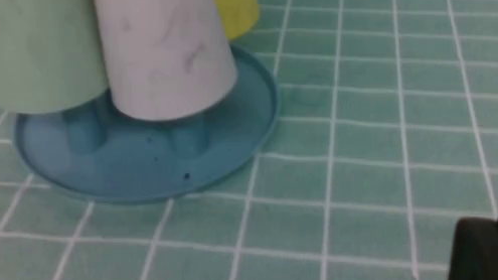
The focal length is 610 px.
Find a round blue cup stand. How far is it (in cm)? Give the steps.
Location: (100, 154)
Edge pixels: (39, 175), (278, 97)
Apparent size = sqrt((278 - 39)**2 + (175 - 97)**2) = 251 px
True size ~ 16.5 cm
Distance from the camera = focal length * true size / apparent size = 610 * 16.5 / 251 = 40.1 cm
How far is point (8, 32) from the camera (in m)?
0.320
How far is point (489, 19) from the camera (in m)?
0.515
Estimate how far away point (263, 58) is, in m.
0.477
